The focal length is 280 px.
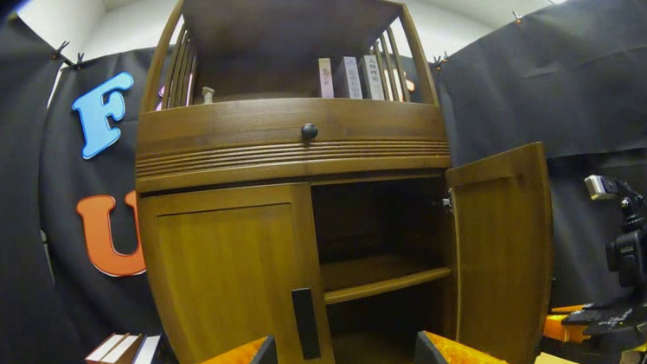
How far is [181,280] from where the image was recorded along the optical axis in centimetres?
35.1

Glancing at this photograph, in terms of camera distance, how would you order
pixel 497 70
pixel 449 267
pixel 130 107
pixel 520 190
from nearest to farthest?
pixel 520 190 < pixel 449 267 < pixel 130 107 < pixel 497 70

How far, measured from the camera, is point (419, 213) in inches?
23.17

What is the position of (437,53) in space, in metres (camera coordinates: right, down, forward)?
(0.613, -0.860, 1.326)

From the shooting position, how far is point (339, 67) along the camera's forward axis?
73.8 centimetres

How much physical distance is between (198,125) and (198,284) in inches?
10.73

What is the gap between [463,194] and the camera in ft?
1.465

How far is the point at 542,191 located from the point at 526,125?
845mm

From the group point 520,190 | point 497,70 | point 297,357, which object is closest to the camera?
point 520,190

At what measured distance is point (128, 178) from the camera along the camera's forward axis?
73.7cm

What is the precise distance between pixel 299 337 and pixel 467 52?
1.476m

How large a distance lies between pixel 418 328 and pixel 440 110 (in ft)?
1.983

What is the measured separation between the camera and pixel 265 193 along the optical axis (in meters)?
0.400

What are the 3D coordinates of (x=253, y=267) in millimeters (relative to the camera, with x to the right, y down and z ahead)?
(-107, 140, 381)

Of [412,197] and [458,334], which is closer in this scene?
[458,334]

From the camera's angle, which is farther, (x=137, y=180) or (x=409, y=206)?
(x=409, y=206)

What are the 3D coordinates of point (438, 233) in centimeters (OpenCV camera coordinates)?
(23.3, 11.3, 51.4)

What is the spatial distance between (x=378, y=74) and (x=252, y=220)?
595mm

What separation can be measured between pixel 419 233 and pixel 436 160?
0.215 meters

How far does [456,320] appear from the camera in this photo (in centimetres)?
44.0

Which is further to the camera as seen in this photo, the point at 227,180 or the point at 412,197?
the point at 412,197

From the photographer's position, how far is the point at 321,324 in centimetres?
38.6

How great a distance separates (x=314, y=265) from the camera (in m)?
0.403
